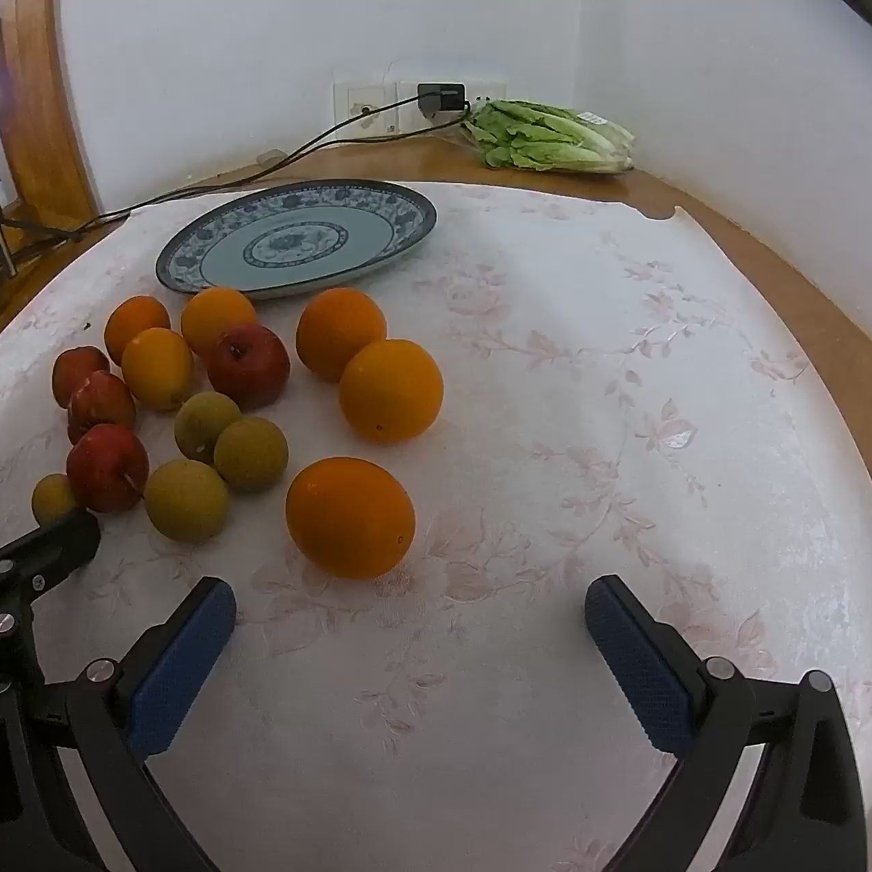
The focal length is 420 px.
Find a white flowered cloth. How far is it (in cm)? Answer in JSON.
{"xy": [434, 723], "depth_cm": 9.4}
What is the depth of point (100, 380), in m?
0.130
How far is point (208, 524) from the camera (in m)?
0.114
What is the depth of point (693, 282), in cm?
21.7
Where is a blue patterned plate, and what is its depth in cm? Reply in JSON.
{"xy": [309, 236], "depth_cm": 23.8}
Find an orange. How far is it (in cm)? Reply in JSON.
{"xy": [347, 510], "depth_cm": 10.1}
